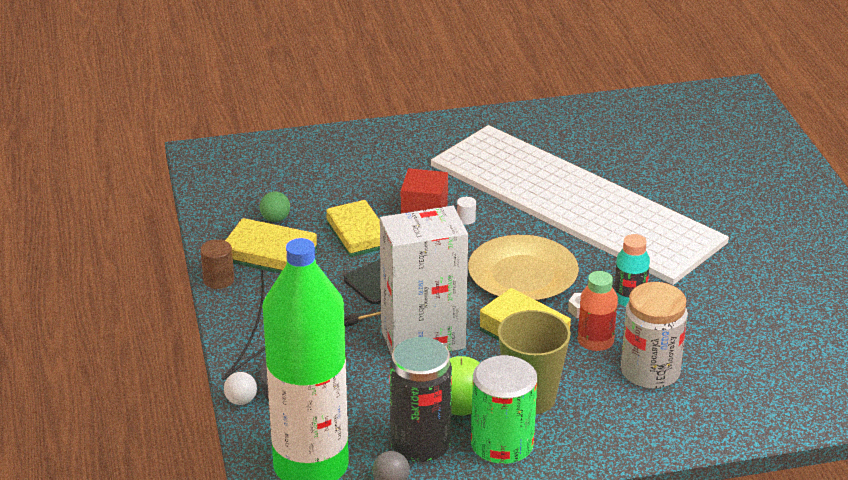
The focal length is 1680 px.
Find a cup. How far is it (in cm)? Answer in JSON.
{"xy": [537, 349], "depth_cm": 205.4}
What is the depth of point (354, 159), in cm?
249.4
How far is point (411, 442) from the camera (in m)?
1.94
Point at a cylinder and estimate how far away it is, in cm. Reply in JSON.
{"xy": [466, 210], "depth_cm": 234.4}
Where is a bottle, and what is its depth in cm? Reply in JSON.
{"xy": [306, 370], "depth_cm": 182.6}
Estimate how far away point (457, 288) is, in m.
2.07
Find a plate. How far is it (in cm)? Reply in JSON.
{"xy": [523, 266], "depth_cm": 227.1}
